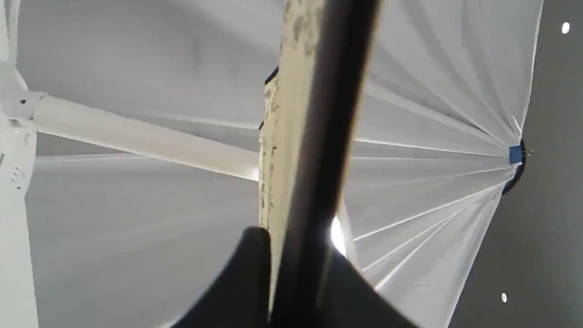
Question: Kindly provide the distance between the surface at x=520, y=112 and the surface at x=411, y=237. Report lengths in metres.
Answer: Straight line: 0.499 m.

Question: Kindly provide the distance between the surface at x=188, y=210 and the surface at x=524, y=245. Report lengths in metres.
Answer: Straight line: 2.684 m.

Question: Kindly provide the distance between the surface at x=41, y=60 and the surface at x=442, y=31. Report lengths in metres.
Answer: Straight line: 1.044 m.

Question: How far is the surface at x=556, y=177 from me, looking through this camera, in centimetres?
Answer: Looks like 300.8 cm.

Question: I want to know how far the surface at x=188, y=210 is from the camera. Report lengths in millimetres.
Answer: The camera is 1387 mm from the surface at x=188, y=210.

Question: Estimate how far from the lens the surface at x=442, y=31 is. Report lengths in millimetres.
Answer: Approximately 1338 mm.

